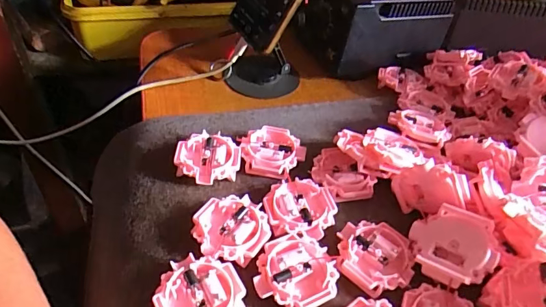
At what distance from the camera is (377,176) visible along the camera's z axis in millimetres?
349

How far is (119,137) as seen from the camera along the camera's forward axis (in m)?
0.382

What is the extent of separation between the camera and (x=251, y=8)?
16.19 inches

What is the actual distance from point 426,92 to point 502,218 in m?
0.179

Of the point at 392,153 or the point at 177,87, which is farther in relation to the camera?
the point at 177,87

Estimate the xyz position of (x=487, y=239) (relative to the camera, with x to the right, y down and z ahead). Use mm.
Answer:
(141, 57, 275)

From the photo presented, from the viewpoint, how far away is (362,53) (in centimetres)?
45.4

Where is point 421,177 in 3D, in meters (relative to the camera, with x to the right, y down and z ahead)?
(0.111, 0.018, 0.313)

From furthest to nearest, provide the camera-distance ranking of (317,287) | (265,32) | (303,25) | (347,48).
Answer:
1. (303,25)
2. (347,48)
3. (265,32)
4. (317,287)

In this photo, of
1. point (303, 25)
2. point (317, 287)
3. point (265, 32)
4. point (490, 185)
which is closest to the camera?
point (317, 287)

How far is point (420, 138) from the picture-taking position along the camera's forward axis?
0.370 meters

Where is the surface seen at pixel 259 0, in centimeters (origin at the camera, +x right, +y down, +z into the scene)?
(-1.4, -14.8, 40.6)

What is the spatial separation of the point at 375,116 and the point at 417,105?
4.4 cm

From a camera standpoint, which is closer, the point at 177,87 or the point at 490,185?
the point at 490,185

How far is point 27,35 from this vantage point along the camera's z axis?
1.792 feet

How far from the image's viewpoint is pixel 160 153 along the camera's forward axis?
36.0cm

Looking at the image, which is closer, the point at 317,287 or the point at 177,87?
the point at 317,287

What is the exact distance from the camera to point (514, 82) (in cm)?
41.5

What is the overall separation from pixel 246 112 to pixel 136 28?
0.230 metres

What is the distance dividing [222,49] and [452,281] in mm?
332

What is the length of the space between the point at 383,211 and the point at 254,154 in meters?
0.118

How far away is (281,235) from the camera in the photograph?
0.301m

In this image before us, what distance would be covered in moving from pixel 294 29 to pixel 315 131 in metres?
0.165
